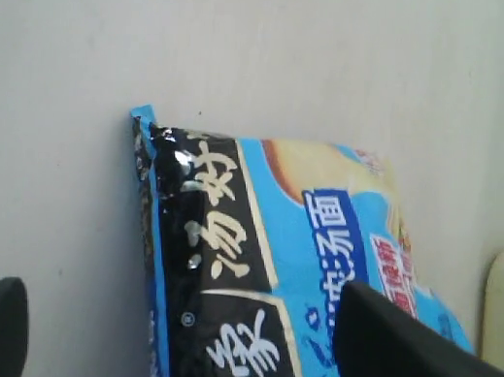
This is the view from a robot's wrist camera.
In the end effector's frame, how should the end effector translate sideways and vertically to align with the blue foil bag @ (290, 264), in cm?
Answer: Right: 4.0 cm, down: 2.2 cm.
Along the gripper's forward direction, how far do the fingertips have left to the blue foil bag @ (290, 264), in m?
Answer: 0.062 m.
